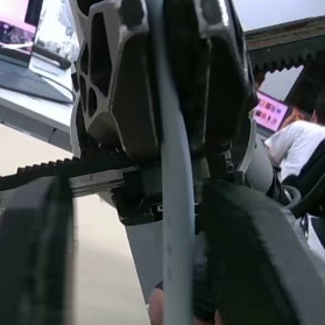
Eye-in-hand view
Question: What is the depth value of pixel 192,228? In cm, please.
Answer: About 8.9 cm from the camera.

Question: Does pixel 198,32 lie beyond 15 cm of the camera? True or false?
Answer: False

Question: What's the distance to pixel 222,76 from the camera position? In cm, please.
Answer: Somewhere near 8.8 cm.

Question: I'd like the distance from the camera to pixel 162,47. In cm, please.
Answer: That's 8.7 cm.

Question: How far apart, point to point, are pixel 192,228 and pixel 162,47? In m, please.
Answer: I get 0.035 m.

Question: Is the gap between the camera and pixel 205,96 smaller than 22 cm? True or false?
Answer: True

